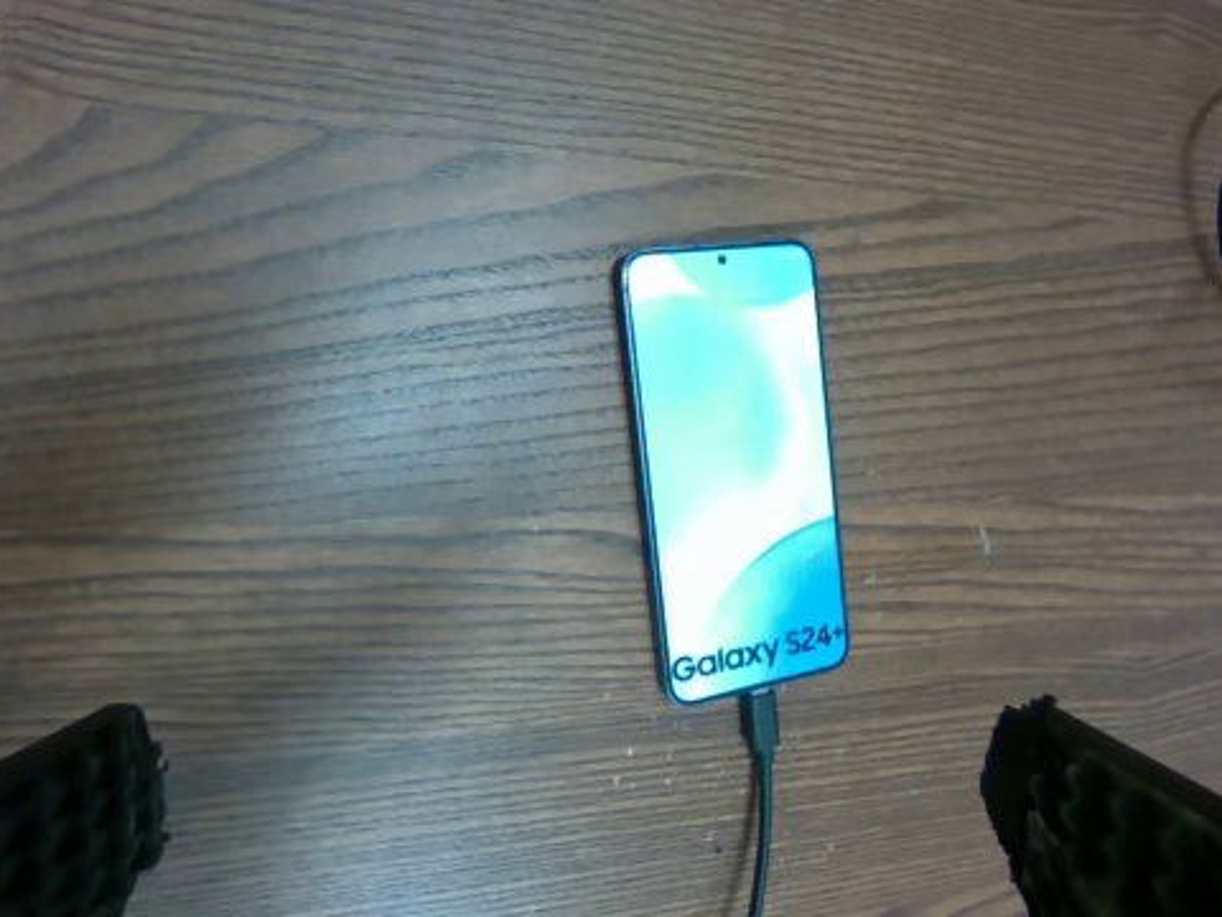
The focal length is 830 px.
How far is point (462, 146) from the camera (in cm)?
26.2
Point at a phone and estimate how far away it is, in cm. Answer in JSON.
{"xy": [721, 317], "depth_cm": 28.2}
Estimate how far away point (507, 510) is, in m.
0.27
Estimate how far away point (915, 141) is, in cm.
31.6
